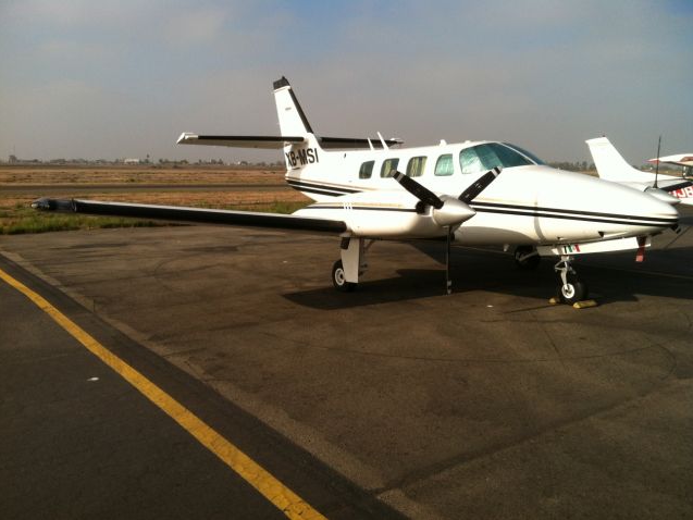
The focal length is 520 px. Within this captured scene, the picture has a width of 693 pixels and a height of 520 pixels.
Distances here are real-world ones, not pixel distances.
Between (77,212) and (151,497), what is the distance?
4.91 metres

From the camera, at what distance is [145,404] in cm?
480

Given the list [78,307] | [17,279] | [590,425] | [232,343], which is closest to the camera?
[590,425]

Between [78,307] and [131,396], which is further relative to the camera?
[78,307]

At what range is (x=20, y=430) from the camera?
4.29 meters

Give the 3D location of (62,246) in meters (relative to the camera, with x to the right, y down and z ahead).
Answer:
(-8.26, -0.40, 15.05)

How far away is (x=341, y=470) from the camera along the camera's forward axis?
12.1 feet

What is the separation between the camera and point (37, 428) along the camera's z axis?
4333 millimetres

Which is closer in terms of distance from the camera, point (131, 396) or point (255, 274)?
point (131, 396)

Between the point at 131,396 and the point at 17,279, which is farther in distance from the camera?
the point at 17,279

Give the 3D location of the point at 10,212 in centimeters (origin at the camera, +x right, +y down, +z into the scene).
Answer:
(-1601, -226, 2464)

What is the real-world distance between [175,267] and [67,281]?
2348 millimetres

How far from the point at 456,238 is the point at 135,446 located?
21.1ft

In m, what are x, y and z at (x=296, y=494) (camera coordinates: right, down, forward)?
(-0.33, 1.53, 3.38)

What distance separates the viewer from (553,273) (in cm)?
1156

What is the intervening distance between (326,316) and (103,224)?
15.5 meters

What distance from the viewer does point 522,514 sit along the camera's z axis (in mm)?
3204

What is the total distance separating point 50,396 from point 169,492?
2303 mm

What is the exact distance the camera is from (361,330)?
23.6 ft

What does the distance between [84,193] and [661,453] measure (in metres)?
42.3

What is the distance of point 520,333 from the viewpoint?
6.98 metres

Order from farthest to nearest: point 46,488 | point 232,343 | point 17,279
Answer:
point 17,279
point 232,343
point 46,488

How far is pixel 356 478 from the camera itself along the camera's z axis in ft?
11.8
